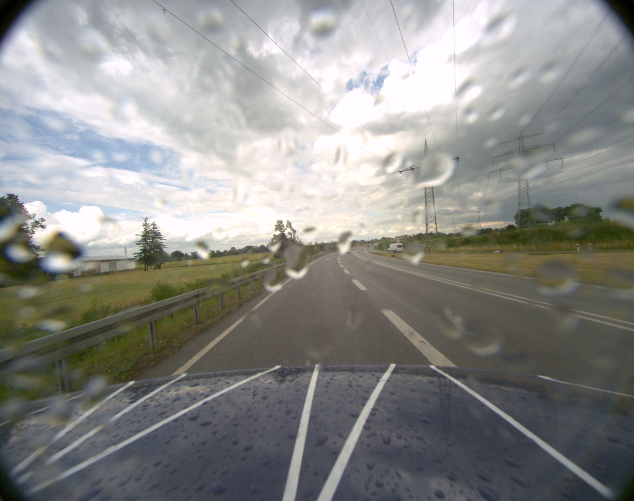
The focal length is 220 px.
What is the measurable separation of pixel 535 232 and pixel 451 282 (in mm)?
49001

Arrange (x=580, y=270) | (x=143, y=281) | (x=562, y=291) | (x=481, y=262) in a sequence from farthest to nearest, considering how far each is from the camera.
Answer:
(x=143, y=281) → (x=481, y=262) → (x=580, y=270) → (x=562, y=291)

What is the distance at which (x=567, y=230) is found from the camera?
40298mm

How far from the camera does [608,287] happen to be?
8145 mm

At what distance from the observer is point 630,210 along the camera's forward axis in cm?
5818

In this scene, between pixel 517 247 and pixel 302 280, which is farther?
pixel 517 247

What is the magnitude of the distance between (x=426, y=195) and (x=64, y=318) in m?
72.5

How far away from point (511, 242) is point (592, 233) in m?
10.3

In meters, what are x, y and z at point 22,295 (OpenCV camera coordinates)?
(-43.90, 6.31, 33.05)

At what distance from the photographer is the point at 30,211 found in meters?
68.3

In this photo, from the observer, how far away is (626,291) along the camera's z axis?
7.44m

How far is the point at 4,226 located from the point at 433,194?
11451 cm

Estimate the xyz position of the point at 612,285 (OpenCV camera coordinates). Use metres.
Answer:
(11.44, 1.27, 8.66)

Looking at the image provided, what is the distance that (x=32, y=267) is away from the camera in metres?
60.5

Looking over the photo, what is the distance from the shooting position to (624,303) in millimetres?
5965

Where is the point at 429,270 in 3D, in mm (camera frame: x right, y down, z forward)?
(7692, 1241, 15428)

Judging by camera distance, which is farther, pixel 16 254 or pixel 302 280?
pixel 16 254

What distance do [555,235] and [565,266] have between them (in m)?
37.5

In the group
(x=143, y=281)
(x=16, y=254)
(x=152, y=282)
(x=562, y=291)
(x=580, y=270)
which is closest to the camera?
(x=562, y=291)

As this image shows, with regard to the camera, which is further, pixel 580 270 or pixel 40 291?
pixel 40 291

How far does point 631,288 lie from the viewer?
8.14 m

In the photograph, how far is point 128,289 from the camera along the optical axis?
28.2 meters

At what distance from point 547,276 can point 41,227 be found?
113288mm
